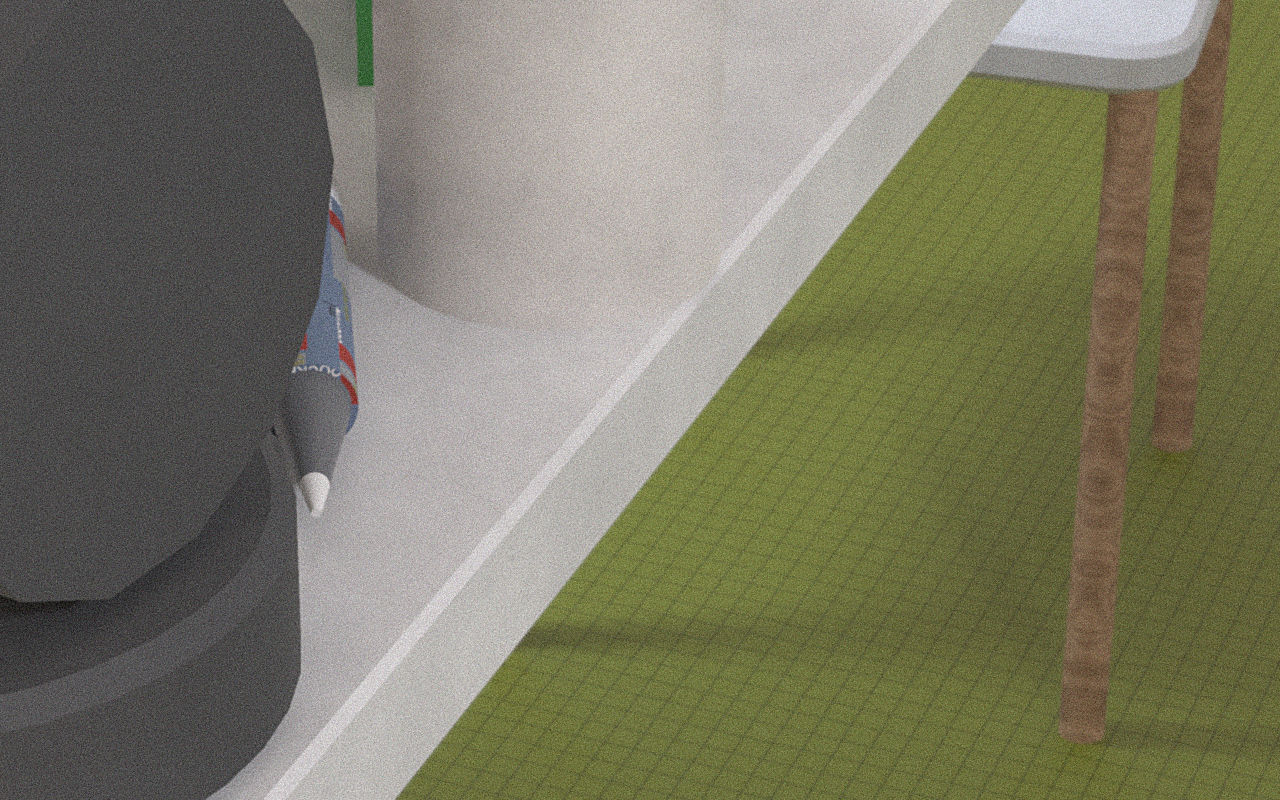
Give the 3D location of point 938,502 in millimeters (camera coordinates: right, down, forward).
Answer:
(202, 69, 2560)

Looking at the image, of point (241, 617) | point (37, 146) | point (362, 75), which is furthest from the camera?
point (362, 75)

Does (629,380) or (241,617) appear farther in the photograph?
(629,380)

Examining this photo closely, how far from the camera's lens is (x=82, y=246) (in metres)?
0.55

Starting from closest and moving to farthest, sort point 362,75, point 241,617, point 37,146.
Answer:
1. point 37,146
2. point 241,617
3. point 362,75

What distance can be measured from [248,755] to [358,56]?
27.7 cm

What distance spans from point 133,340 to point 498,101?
173 mm

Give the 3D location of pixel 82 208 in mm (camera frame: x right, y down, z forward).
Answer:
(-80, -28, 545)

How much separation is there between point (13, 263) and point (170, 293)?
0.134 ft

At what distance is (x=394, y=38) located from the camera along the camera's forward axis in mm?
734

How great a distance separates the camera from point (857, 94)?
849 mm

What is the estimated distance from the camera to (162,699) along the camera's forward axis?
0.58 metres

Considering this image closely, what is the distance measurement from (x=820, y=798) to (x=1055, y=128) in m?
1.00

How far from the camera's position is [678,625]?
241.7 centimetres

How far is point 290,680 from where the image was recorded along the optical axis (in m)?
0.62

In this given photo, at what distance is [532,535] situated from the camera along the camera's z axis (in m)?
0.69

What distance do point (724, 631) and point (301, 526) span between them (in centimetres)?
174.2

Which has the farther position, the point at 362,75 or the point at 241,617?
the point at 362,75

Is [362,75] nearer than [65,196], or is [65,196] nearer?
[65,196]

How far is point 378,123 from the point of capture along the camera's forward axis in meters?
0.75

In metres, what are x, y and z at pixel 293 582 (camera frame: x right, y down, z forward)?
(-0.056, 0.030, 0.615)

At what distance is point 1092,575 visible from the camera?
2.25 meters
